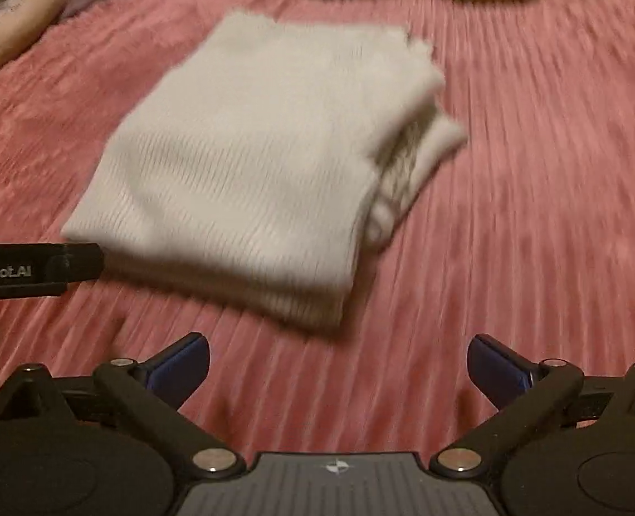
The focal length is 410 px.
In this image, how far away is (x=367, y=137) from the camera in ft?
0.618

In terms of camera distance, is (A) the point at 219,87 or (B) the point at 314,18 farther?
(B) the point at 314,18

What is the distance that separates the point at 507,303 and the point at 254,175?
5.60 inches

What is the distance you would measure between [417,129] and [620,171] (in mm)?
142

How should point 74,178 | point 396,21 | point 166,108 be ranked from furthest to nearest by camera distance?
point 396,21 > point 74,178 > point 166,108

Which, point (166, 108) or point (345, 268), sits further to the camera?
point (166, 108)

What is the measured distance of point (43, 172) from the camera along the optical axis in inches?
13.46

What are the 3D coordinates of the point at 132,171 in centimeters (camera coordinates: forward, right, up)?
(22.9, -11.2, 5.1)

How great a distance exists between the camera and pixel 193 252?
0.644 feet

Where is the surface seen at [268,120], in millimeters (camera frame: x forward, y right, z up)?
(226, -28, 78)

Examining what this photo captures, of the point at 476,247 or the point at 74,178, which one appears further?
the point at 74,178

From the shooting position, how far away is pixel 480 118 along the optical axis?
270 mm

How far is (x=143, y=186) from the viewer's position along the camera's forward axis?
0.729 ft

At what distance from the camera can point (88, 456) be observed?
0.174 feet

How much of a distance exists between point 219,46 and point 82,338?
0.838 feet

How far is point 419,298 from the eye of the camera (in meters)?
0.197

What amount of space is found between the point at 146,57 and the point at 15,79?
0.361 m

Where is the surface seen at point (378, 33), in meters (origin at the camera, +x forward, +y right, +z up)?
(0.298, 0.048, 0.182)

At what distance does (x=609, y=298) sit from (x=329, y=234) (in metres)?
0.146

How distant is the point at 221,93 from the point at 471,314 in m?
0.205

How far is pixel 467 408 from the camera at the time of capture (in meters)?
0.163

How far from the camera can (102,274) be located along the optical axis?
240mm

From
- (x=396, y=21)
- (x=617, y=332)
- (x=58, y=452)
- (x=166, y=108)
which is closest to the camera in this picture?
(x=58, y=452)
